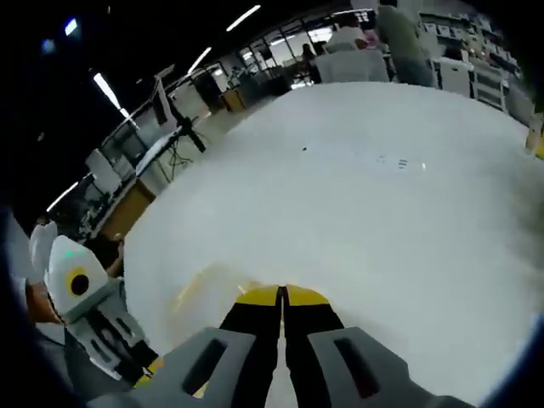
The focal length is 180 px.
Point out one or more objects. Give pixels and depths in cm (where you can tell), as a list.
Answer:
- tripod (183, 127): 60.6 cm
- person (399, 34)
- table (366, 196): 24.2 cm
- container (208, 286): 24.4 cm

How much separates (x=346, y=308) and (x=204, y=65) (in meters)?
6.649

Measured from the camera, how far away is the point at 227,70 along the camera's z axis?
438.9 cm

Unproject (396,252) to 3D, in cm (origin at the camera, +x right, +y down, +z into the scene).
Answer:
(13.7, 5.3, 17.4)

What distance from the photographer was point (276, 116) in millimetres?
640

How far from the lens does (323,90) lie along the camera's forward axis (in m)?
0.702

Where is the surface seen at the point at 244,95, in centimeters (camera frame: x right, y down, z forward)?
(-97.2, -307.8, 422.8)

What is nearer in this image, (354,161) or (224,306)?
(224,306)

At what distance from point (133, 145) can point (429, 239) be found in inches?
263.27

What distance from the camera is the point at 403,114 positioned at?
346 millimetres

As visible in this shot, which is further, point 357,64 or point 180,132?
point 357,64

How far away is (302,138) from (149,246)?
506mm

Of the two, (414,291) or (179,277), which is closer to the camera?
(414,291)

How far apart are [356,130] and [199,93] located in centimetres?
599.3

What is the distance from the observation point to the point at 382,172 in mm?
258

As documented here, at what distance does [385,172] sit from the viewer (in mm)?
255

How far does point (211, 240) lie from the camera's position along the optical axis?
12.24 inches

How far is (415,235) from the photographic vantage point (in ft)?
0.571
